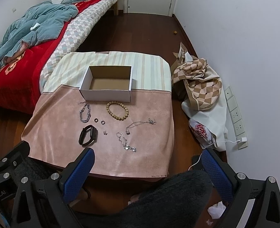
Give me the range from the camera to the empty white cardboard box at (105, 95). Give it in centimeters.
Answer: 43.2 cm
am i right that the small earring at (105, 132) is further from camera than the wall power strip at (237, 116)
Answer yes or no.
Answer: No
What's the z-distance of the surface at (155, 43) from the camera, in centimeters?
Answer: 137.8 cm
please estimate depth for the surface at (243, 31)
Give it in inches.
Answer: 18.9 in
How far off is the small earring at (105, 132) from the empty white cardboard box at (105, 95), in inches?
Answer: 5.0 in
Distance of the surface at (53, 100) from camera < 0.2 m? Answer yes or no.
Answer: No
